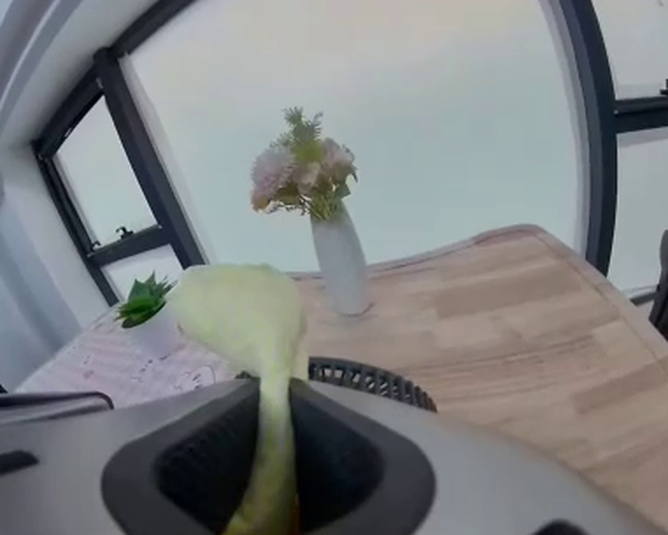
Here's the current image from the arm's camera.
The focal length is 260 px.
The distance between the camera and pixel (446, 360) comes out to 32.2 cm.
In this photo, of pixel (362, 57) and pixel (184, 155), the more distant one is pixel (184, 155).
The distance of pixel (184, 155) from pixel (376, 204) is about 82.3 cm.
Pixel (509, 271) lies at roughly 43.2 cm from the camera.
